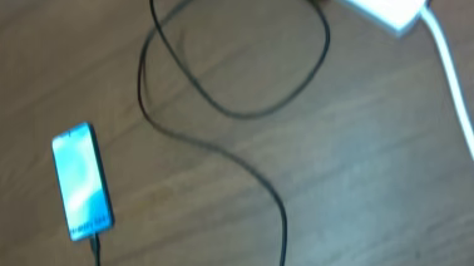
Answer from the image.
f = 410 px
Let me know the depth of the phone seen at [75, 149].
Depth: 0.591 metres.

